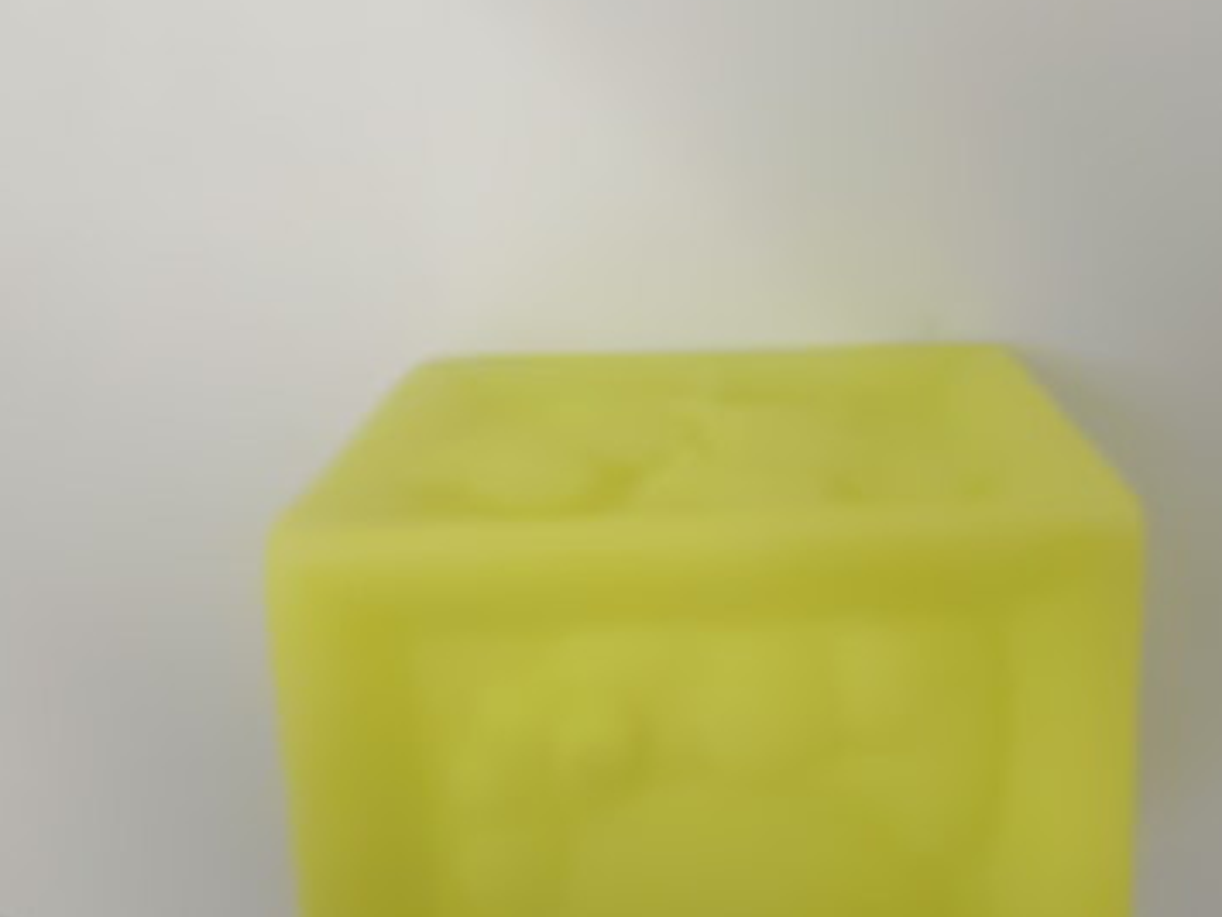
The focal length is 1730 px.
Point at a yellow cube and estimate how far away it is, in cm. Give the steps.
Position in the image: (708, 678)
Endpoints: (291, 812), (1129, 803)
Span in the image = sqrt((1129 - 291)^2 + (812 - 803)^2) = 838 px
True span ≈ 5.4 cm
Distance from the camera = focal length * true span / span in the image = 1730 * 5.4 / 838 = 11.1 cm
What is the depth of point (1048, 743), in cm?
11.1
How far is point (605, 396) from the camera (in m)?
0.14
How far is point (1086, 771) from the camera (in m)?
0.11
